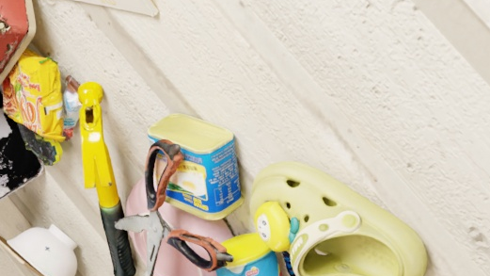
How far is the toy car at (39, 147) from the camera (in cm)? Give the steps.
Edges: (18, 129), (62, 151)
Physical size ≈ 6.6 cm
Size in pixels = √((62 − 18)² + (151 − 129)²) = 49 px
Focal length ≈ 860 px
Distance from the camera = focal length × physical size / size in pixels = 860 × 6.6 / 49 = 115.8 cm
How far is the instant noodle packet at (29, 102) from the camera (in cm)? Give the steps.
Edges: (31, 51), (37, 135)
Physical size ≈ 10.4 cm
Size in pixels = √((37 − 31)² + (135 − 51)²) = 84 px
Distance from the camera = focal length × physical size / size in pixels = 860 × 10.4 / 84 = 106.5 cm
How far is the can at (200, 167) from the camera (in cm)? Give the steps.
Edges: (195, 117), (195, 215)
Physical size ≈ 10.4 cm
Size in pixels = 215 − 117 = 98 px
Distance from the camera = focal length × physical size / size in pixels = 860 × 10.4 / 98 = 91.3 cm
